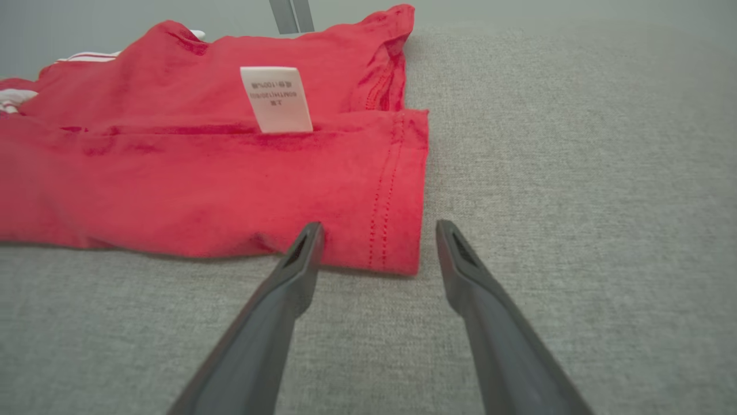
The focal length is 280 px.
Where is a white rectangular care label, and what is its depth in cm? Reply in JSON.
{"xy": [272, 82], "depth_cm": 12.4}
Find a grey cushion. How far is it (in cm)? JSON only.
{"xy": [582, 165], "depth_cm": 14.1}
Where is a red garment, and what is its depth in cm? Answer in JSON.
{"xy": [144, 169], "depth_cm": 14.9}
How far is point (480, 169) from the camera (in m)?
0.143
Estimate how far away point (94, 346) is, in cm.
10.8
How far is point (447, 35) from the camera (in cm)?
25.9
